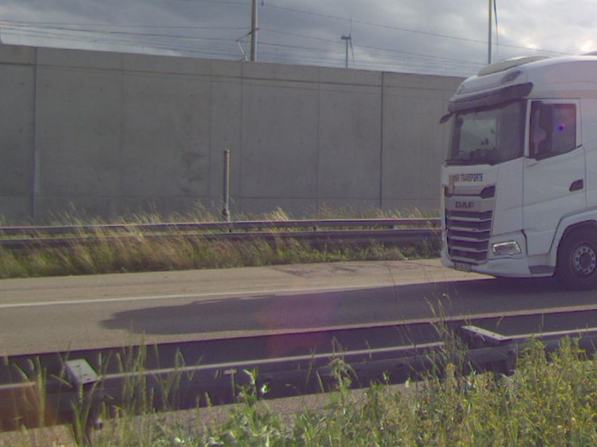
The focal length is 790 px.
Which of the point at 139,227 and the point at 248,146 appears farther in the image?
the point at 248,146

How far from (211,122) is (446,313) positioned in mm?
16268

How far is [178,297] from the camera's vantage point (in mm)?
11938

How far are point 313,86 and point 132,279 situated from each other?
12.3 meters

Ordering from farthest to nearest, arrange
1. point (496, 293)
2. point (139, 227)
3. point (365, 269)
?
1. point (139, 227)
2. point (365, 269)
3. point (496, 293)

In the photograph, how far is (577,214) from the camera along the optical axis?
40.0ft

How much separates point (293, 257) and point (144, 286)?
5892 millimetres

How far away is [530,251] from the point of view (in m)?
13.3

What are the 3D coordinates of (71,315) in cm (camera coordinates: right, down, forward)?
(-260, 103, 1038)

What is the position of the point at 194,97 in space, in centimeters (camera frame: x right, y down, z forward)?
(-290, -356, 2444)

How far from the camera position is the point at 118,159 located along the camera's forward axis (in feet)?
78.3

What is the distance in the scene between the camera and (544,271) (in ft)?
46.3

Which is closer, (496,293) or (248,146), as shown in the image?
(496,293)

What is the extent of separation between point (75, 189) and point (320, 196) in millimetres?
6932

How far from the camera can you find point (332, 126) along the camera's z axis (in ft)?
84.3

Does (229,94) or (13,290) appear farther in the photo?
(229,94)

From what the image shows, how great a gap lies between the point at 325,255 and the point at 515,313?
10.1 m

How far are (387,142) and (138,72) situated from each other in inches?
308

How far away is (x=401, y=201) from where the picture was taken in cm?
2160

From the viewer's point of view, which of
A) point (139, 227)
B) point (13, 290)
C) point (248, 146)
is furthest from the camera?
point (248, 146)

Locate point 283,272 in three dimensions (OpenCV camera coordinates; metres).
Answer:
(-0.22, 0.86, 14.88)

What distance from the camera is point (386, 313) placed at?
32.0 feet

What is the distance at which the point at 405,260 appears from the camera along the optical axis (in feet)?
56.2
